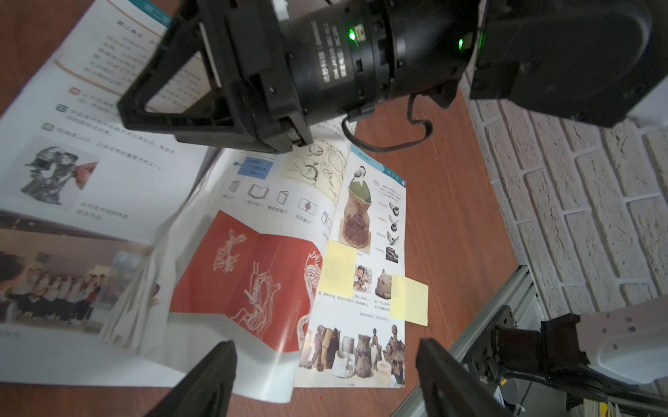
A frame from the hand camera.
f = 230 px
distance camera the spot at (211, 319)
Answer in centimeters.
about 14.0 cm
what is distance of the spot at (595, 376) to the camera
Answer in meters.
about 0.293 m
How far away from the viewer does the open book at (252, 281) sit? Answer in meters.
about 0.147 m
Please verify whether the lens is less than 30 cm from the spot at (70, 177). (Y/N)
Y
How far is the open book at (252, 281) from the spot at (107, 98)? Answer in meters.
about 0.158 m
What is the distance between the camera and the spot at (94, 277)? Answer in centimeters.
about 14.1 cm
